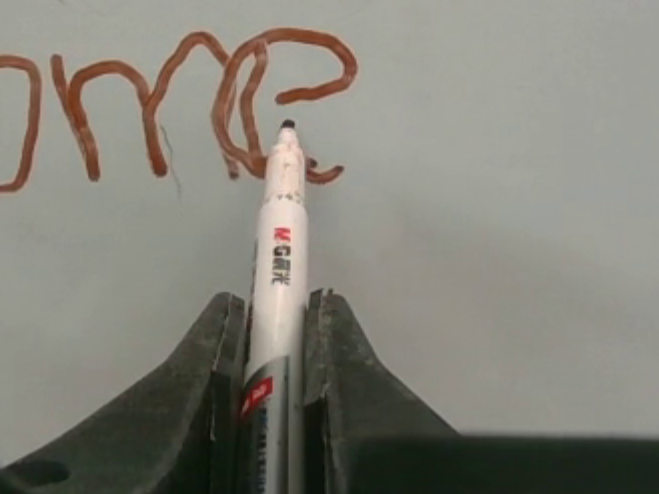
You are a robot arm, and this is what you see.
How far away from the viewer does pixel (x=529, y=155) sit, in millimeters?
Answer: 221
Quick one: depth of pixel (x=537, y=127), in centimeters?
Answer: 21.7
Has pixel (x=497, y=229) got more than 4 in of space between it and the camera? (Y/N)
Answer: Y.
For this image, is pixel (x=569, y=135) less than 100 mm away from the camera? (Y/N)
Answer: N.
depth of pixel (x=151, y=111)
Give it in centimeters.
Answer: 21.1
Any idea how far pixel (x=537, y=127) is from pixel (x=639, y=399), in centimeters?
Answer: 10.2
